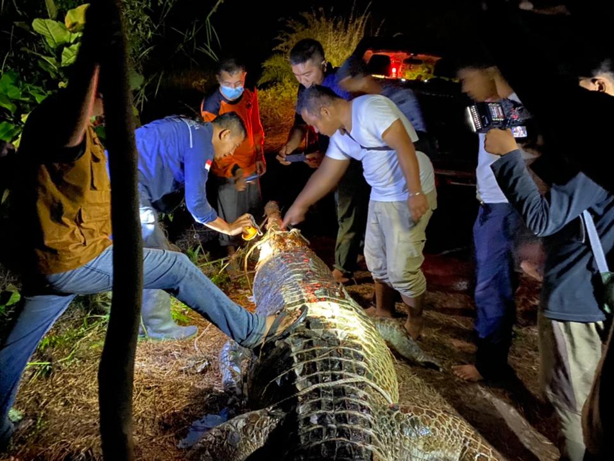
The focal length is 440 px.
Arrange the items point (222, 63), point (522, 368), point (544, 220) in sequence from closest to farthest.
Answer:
point (544, 220), point (522, 368), point (222, 63)

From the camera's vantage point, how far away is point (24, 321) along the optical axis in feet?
7.60

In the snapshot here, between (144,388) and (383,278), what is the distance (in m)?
2.08

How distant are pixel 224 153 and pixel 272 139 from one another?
4.59m

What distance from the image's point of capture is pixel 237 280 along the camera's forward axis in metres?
4.59

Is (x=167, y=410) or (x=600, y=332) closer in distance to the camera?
(x=600, y=332)

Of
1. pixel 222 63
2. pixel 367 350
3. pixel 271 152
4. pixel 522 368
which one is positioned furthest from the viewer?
pixel 271 152

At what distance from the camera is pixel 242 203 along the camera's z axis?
479 centimetres

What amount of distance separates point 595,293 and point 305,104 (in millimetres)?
2415

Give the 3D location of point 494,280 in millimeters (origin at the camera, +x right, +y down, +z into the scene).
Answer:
(1271, 342, 3137)

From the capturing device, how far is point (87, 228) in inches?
86.8

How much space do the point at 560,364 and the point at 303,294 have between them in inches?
55.4

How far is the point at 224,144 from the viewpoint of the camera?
3557 millimetres

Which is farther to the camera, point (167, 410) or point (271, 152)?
point (271, 152)

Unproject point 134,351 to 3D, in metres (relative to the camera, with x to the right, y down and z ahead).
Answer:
(-0.28, 0.20, 0.71)

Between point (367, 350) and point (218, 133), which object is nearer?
point (367, 350)

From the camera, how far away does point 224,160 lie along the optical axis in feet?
15.2

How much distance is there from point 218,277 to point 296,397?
2.54 m

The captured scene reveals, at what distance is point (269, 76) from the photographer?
9.78 m

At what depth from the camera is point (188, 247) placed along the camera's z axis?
504cm

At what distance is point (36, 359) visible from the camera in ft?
10.2

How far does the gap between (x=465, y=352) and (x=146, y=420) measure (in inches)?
96.3

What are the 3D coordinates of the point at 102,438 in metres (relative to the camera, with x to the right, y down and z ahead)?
(-0.34, 0.34, 0.71)
